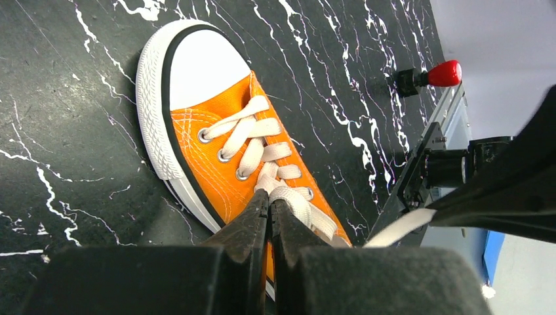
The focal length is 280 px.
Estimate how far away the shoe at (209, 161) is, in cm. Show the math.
Real size ~ 8.3 cm
Opposite edges: (167, 186), (280, 121)
Size in pixels = sqrt((280 - 167)**2 + (186 - 121)**2) = 130 px
Distance from the camera = focal length * real size / size in pixels = 280 * 8.3 / 130 = 17.9 cm
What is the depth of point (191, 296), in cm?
3.0
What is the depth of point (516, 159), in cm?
14.3
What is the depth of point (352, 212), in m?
0.33
